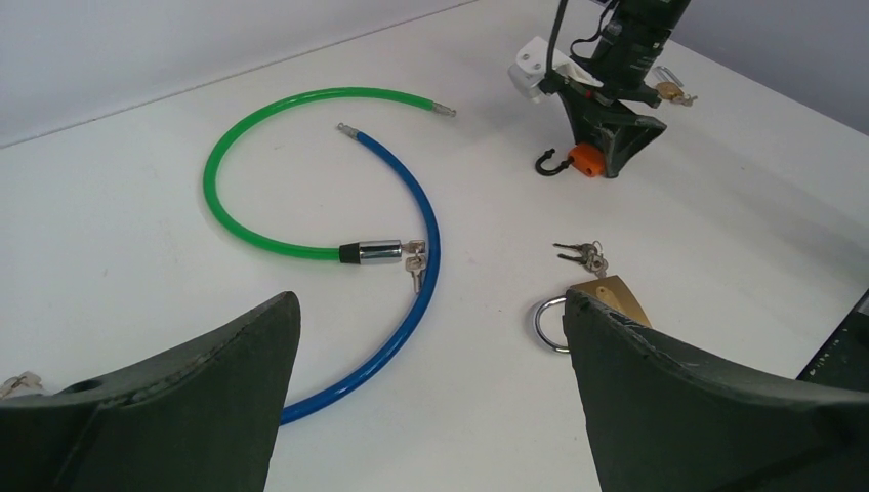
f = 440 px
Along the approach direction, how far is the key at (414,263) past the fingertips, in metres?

0.180 m

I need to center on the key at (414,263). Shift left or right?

left

